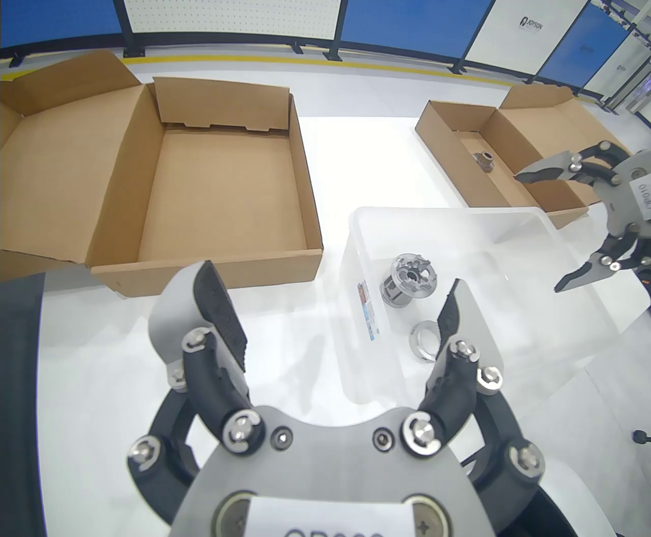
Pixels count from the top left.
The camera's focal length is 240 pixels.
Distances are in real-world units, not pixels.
[request] Point [472, 186] from point [320, 73], distance?
[reply] 172.2 centimeters
[request] Please estimate how far point [82, 208] lies from point [468, 254].
[reply] 51.5 centimeters
[request] Now find how far point [547, 347] is from point [120, 256].
[reply] 57.7 centimeters
[request] I need to know: is point [472, 186] over 70 centimeters from the camera?
[reply] No
[request] Determine whether point [103, 206] is positioned at a distance of less than 50 centimeters from the camera.
[reply] Yes
[request] Guess how far point [320, 73] is from the lens.
[reply] 162.7 centimeters
